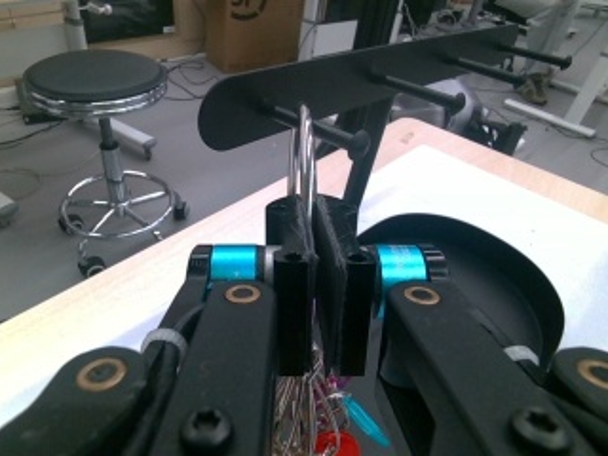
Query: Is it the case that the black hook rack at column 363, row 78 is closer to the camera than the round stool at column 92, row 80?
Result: Yes
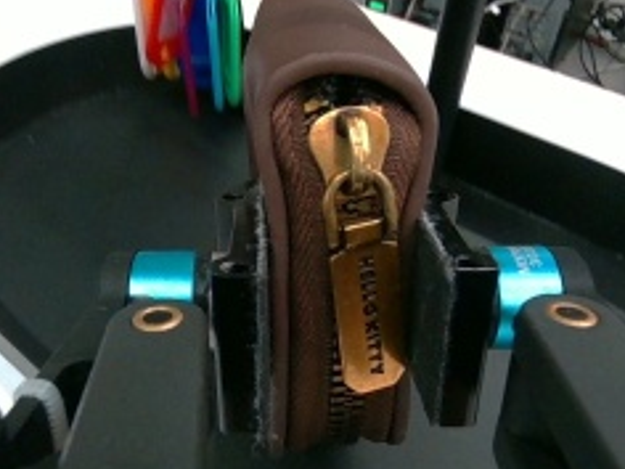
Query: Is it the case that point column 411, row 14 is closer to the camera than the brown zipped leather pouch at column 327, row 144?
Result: No
